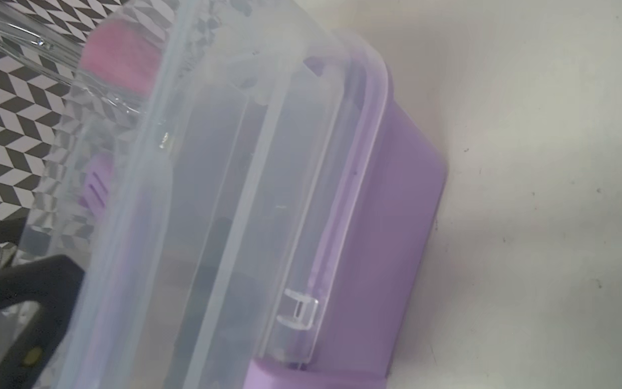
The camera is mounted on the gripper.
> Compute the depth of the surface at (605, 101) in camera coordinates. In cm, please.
Around 13.3 centimeters.
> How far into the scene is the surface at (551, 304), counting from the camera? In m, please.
Approximately 0.122 meters.
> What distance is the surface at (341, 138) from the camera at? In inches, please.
I'd estimate 4.8 inches.
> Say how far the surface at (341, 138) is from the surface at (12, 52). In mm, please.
723 millimeters
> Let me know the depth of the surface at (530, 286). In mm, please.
The depth is 128 millimeters.
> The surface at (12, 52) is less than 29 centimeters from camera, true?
No
